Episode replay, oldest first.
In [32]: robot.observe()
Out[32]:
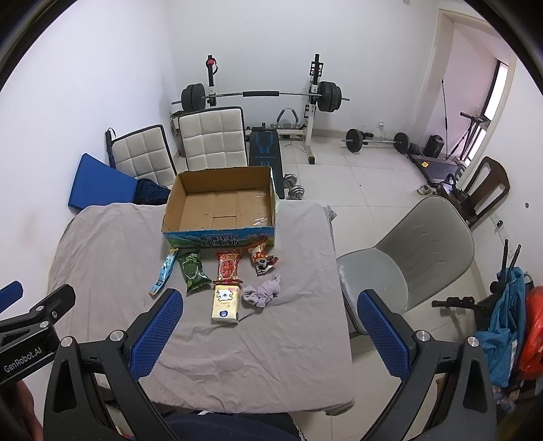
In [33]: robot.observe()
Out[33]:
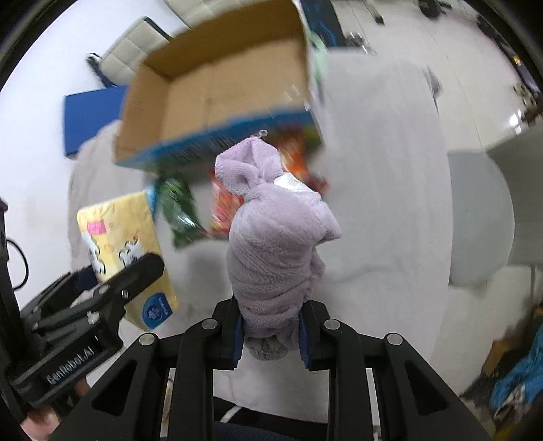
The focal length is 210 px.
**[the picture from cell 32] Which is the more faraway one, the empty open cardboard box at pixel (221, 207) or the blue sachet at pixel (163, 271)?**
The empty open cardboard box.

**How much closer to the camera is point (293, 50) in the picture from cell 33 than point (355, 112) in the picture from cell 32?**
68.2 inches.

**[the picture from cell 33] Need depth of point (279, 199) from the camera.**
3.2 inches.

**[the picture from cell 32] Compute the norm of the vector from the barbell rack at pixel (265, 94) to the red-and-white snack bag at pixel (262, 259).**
63.9 inches.

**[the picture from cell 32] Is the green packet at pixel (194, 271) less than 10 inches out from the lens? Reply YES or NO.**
NO.

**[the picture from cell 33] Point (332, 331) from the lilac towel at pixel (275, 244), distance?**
1.6 inches.

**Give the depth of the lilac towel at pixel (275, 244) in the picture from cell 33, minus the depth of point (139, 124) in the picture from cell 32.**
-44.1 inches.

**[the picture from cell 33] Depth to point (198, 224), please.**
13.1 inches.

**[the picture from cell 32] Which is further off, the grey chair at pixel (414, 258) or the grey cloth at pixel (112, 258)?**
The grey chair.

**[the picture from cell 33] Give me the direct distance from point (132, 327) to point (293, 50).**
28.7 inches.

